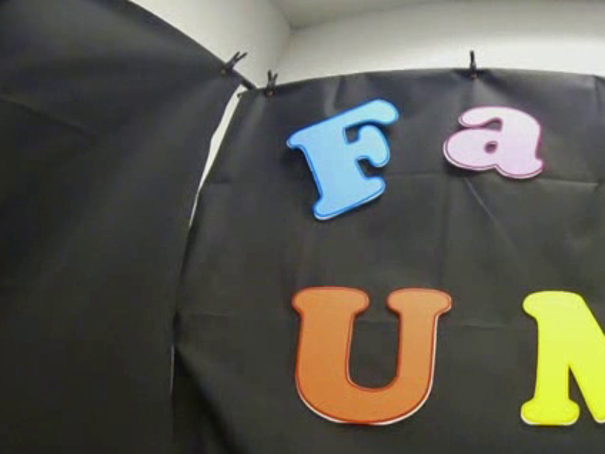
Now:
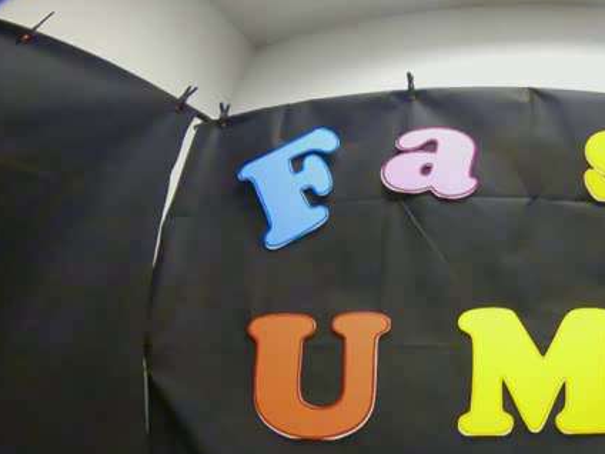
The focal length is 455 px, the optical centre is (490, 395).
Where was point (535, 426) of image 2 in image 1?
[601, 416]
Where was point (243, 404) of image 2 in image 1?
[282, 383]
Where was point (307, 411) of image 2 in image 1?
[356, 393]
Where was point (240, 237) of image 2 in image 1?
[286, 206]
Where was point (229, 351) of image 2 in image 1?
[268, 325]
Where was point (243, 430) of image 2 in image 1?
[280, 412]
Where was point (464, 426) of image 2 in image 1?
[527, 413]
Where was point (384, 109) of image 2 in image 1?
[445, 85]
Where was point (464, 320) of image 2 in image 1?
[529, 303]
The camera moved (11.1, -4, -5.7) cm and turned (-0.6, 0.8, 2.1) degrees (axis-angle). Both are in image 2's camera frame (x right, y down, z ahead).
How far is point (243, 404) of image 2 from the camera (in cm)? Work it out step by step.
Match in image 1: (282, 383)
Lens distortion: too large to triangulate
Depth ≈ 87.3 cm
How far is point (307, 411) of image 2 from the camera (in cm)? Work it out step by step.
Match in image 1: (356, 393)
Lens distortion: too large to triangulate
Depth ≈ 88.7 cm
